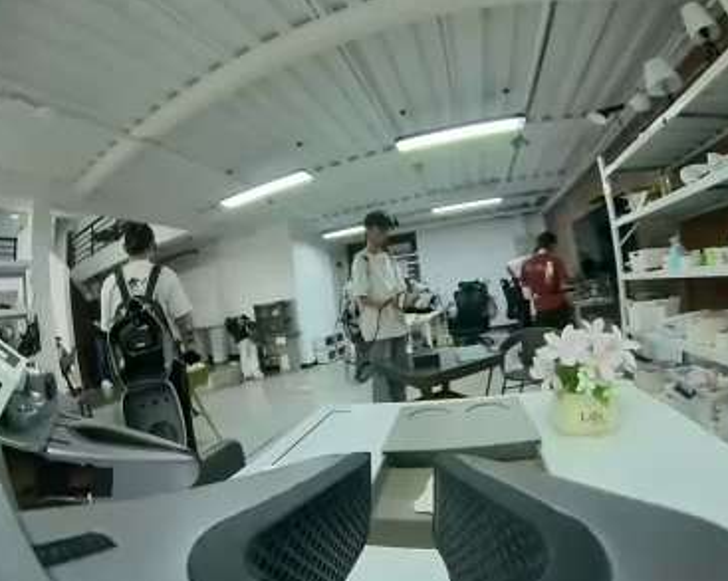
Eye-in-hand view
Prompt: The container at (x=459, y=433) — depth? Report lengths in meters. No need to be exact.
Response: 0.43 m

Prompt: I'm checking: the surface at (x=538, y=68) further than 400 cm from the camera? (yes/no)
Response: No

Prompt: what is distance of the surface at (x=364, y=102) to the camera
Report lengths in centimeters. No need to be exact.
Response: 260 cm

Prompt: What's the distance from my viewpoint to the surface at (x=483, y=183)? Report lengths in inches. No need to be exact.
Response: 192 in

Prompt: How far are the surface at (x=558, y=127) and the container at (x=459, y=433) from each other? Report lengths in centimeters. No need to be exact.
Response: 409 cm

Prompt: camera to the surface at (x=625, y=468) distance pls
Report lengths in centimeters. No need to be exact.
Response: 28 cm

